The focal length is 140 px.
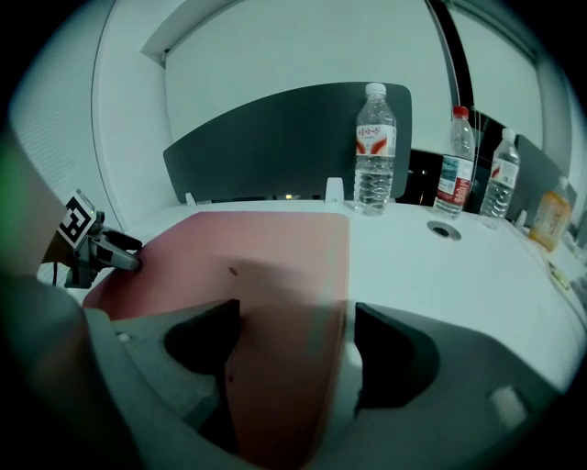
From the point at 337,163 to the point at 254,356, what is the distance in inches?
12.68

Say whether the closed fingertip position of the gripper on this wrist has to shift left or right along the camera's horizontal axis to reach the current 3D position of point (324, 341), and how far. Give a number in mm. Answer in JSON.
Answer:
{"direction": "right", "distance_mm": 27}

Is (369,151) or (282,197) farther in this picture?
(282,197)

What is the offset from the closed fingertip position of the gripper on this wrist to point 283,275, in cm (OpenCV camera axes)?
(-0.2, -1.6, 1.1)

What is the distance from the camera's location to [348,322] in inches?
3.40

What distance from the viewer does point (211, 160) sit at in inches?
13.78

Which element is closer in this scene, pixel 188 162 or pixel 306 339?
pixel 306 339

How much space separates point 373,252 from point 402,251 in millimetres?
40

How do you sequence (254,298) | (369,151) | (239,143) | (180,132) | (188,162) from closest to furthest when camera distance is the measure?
(254,298), (369,151), (239,143), (188,162), (180,132)

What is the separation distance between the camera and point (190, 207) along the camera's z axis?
0.460m

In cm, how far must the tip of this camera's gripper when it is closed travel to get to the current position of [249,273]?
4.2

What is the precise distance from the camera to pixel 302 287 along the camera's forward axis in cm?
10.9

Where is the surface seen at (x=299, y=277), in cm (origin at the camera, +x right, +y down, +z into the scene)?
(0.4, 3.8, 11.5)

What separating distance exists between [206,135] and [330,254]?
17.72 inches

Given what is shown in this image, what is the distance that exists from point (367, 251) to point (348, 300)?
8.2 cm

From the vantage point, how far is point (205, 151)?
337 mm

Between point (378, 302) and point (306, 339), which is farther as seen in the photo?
point (378, 302)

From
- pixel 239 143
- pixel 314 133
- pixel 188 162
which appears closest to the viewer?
pixel 314 133

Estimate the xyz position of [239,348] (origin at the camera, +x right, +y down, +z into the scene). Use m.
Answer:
(-0.037, 0.079, 0.075)

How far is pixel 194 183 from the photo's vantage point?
42.0 centimetres

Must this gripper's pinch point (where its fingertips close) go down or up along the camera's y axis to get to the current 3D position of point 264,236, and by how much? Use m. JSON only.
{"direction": "up", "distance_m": 0.050}

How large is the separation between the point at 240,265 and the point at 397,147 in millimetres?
334

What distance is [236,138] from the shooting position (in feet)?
0.966

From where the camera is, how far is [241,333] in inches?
3.33

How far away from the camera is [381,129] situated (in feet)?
0.509

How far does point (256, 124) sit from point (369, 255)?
1.140 ft

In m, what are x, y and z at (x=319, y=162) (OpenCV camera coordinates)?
(0.055, -0.153, 0.277)
